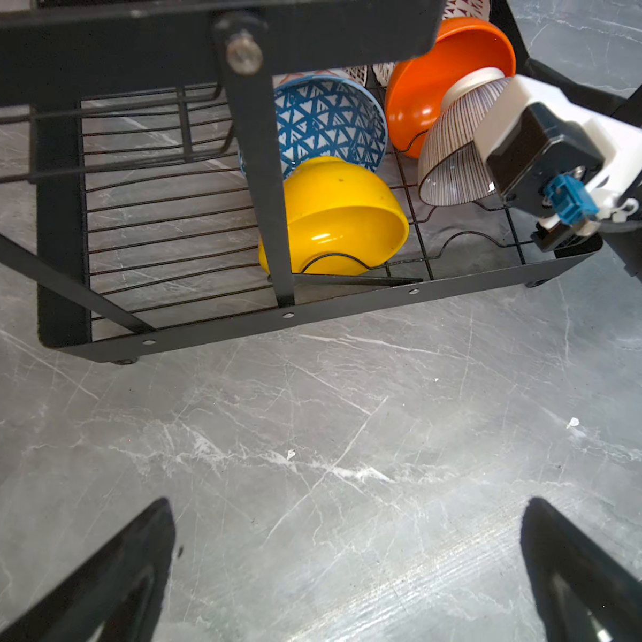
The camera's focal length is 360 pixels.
Operator: Measure how far the blue bowl at (329, 112) sits above or below the gripper's centerline in the wrist view. Give it in cm. Roughly is fine. Number only. Positive means up.
Robot: +9
Operator: Advance the TCP 60 centimeters along its approach direction: would it remain short of the orange bowl at (472, 45)?
Robot: Nope
Operator: To reach the dish rack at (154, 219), how far do I go left or right, up or down, forward or back, in cm? Roughly is fine. Number only. Count left and up and forward as positive.
Robot: [+18, +1, +26]
